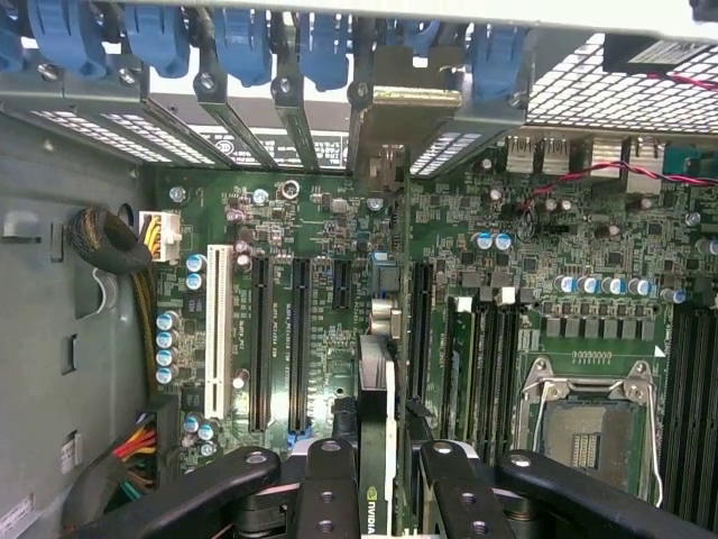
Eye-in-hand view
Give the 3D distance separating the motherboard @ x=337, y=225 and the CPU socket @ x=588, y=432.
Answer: 6.9 inches
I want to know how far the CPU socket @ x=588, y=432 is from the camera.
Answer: 9.4 inches
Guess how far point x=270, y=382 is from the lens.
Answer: 9.0 inches
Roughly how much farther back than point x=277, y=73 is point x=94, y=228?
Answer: 1.9 inches
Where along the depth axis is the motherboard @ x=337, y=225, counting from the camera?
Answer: 9.0 inches
